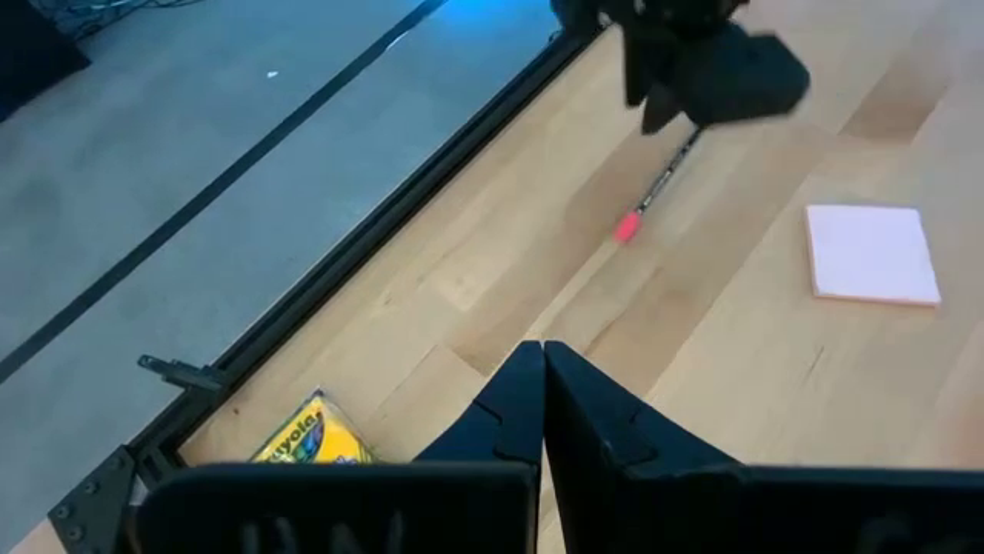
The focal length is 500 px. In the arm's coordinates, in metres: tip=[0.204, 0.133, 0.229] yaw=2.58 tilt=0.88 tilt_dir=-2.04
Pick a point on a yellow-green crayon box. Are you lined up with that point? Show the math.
Yellow-green crayon box: pixel (315, 439)
Where the gripper would land if lowered straight down: (556, 500)
Gap right in the picture ≈ -0.156 m
Gap up in the picture ≈ 0.036 m
Picture right, in the arm's axes = (cos(yaw), sin(yaw)) = (cos(2.58), sin(2.58)) = (-0.846, 0.533)
Picture up, in the arm's axes = (-sin(yaw), cos(yaw)) = (-0.533, -0.846)
Move = gap right * picture right + gap up * picture up = -0.156 * (-0.846, 0.533) + 0.036 * (-0.533, -0.846) = (0.113, -0.114) m
New position = tip + move = (0.204, 0.133) + (0.113, -0.114) = (0.317, 0.019) m
Length of the move = sqrt(0.113^2 + (-0.114)^2) = 0.161 m
Lined up (within 0.02 m)? 0.161 >= 0.02, so no
